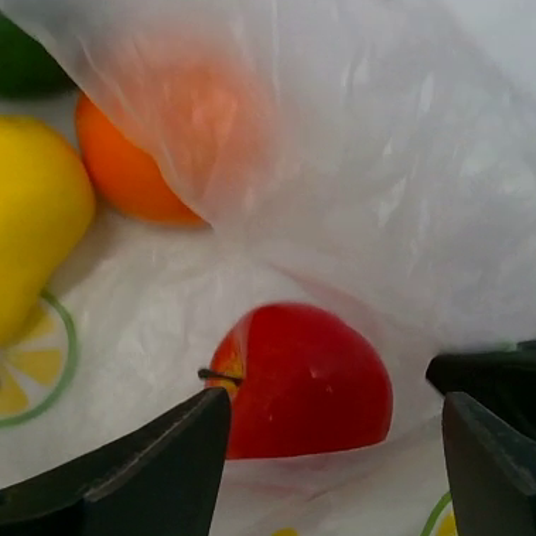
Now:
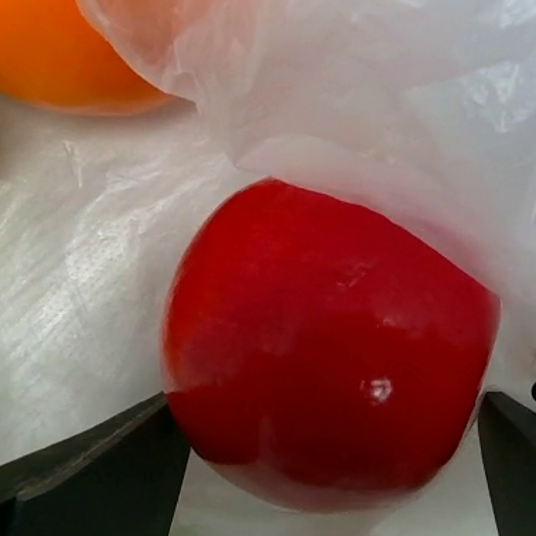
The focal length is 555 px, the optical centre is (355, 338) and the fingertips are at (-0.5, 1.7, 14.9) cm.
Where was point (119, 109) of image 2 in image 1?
[185, 223]
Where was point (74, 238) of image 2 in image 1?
[146, 294]
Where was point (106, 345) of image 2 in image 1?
[157, 360]
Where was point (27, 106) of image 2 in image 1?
[131, 218]
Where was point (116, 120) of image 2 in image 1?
[179, 229]
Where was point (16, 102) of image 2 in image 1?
[125, 215]
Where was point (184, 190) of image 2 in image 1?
[214, 271]
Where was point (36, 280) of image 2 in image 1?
[120, 316]
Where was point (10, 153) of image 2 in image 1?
[117, 243]
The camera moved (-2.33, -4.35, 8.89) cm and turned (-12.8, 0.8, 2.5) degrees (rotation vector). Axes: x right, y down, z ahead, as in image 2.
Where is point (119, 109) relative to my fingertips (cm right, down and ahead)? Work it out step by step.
Same point in image 1: (185, 223)
Lens distortion: small
Without the rotation = (185, 223) rotated by (12.8, -0.8, -2.5) degrees = (155, 93)
Shift in x = 155 - 119 = 36 px
Pixels from centre = 155 - 355 = -200 px
Depth = (focal length * move right - pixels from centre * move ahead) / shift = (555 * (-2.33) - (-200) * 8.89) / 36 = (-1293.15 - (-1778)) / 36 = 484.85 / 36 = 13.5 cm
Right of the camera = (x - centre x) * depth / focal length = (119 - 355) * 13.5 / 555 = -5.7 cm
Down from the camera = (y - centre y) * depth / focal length = (109 - 338) * 13.5 / 555 = -5.6 cm
From the fingertips = (right, down, depth) - fingertips = (-5.7, -5.6, 13.5) - (-0.5, 1.7, 14.9) = (-5.2, -7.3, -1.4) cm
Is that point where the fingertips would close? no
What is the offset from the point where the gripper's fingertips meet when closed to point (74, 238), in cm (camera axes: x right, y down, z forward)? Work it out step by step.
Same point in image 1: (146, 294)
Lens distortion: small
Without the rotation = (146, 294) rotated by (12.8, -0.8, -2.5) degrees = (123, 174)
Shift in y = 174 - 238 = -64 px
Pixels from centre = 174 - 338 = -164 px
Depth = (focal length * move down - pixels from centre * move ahead) / shift = (555 * (-4.35) - (-164) * 8.89) / (-64) = (-2414.25 - (-1457.96)) / (-64) = -956.29 / (-64) = 14.9 cm
Right of the camera = (x - centre x) * depth / focal length = (74 - 355) * 14.9 / 555 = -7.5 cm
Down from the camera = (y - centre y) * depth / focal length = (238 - 338) * 14.9 / 555 = -2.7 cm
From the fingertips = (right, down, depth) - fingertips = (-7.5, -2.7, 14.9) - (-0.5, 1.7, 14.9) = (-7.0, -4.4, 0.0) cm
Is that point where the fingertips would close? no
